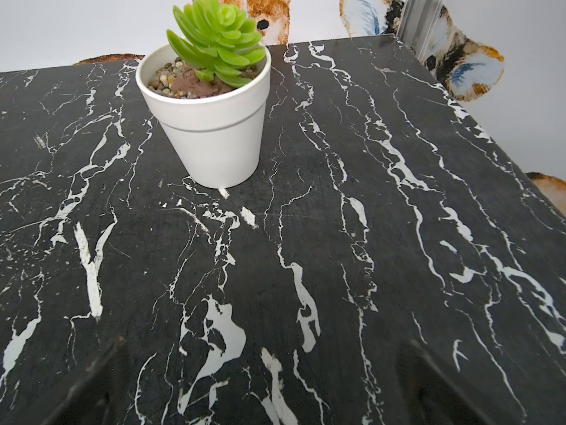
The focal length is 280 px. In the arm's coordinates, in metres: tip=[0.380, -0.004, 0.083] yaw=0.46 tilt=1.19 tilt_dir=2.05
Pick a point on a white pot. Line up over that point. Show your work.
White pot: at (211, 128)
Spot straight below the gripper: (271, 387)
Error right in the image: about -0.035 m
Error up in the image: about 0.121 m
Image right, in the arm's axes = (cos(yaw), sin(yaw)) = (cos(0.46), sin(0.46)) = (0.896, 0.444)
Image up, in the arm's axes = (-sin(yaw), cos(yaw)) = (-0.444, 0.896)
Move = error right * image right + error up * image up = -0.035 * (0.896, 0.444) + 0.121 * (-0.444, 0.896) = (-0.085, 0.093) m
New position = tip + move = (0.380, -0.004) + (-0.085, 0.093) = (0.295, 0.089) m
Length of the move = sqrt((-0.085)^2 + 0.093^2) = 0.126 m
Lined up before the move (within 0.02 m)? 0.126 >= 0.02, so no
